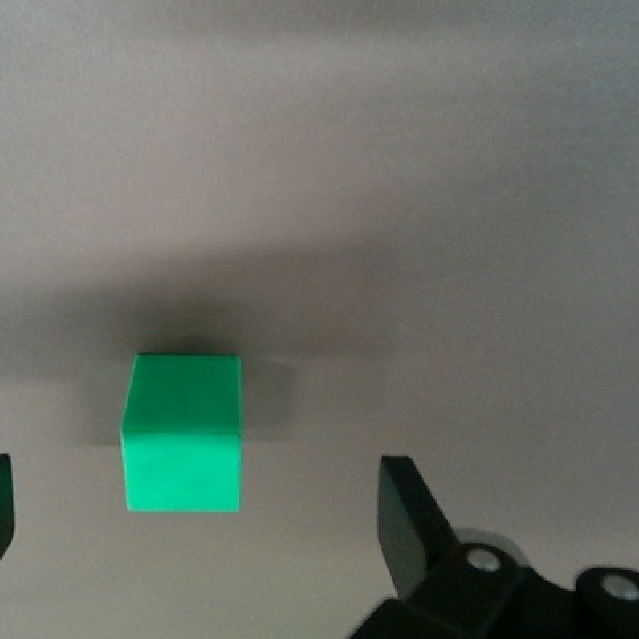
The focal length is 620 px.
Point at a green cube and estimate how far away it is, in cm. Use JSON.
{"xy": [182, 432], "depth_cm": 17.2}
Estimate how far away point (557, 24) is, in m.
0.15
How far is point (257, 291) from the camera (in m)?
0.19
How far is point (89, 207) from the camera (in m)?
0.18
